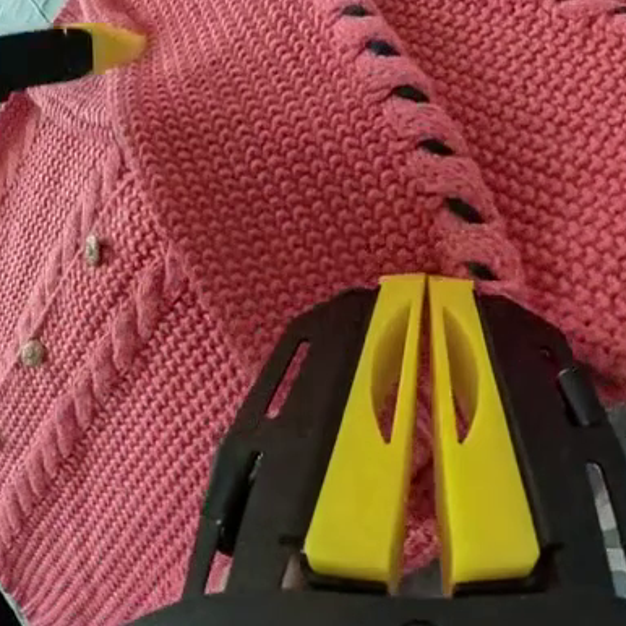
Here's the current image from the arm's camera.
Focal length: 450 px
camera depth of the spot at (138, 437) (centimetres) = 24.4
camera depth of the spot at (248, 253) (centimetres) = 18.6
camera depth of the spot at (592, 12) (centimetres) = 13.4
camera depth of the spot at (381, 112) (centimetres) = 16.3
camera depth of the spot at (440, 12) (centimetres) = 16.8
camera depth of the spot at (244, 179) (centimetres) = 18.8
